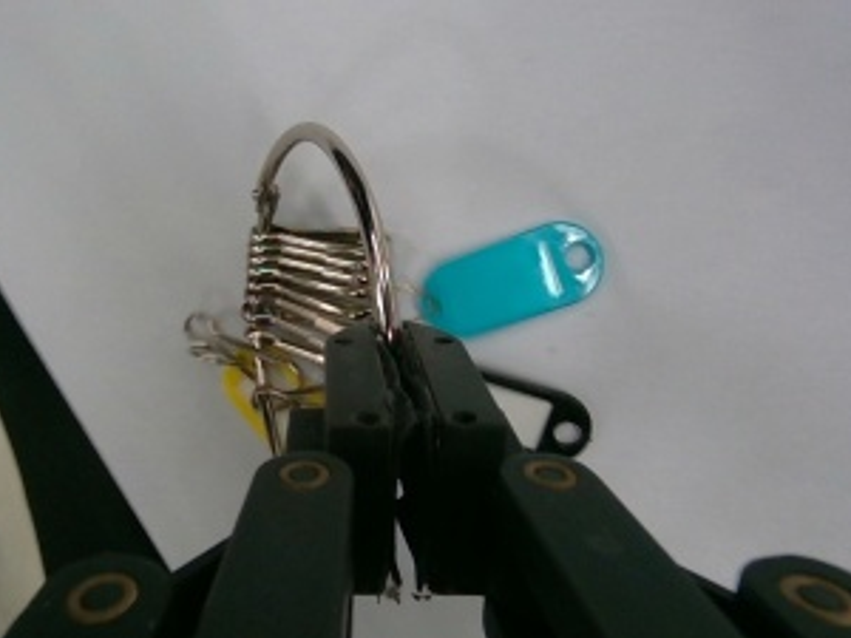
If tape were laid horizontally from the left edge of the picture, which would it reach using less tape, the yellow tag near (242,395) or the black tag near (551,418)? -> the yellow tag
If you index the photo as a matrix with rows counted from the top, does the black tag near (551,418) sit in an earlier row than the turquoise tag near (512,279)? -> no
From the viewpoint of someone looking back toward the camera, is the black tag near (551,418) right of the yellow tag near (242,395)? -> no
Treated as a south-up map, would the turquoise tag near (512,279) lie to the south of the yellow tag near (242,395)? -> yes
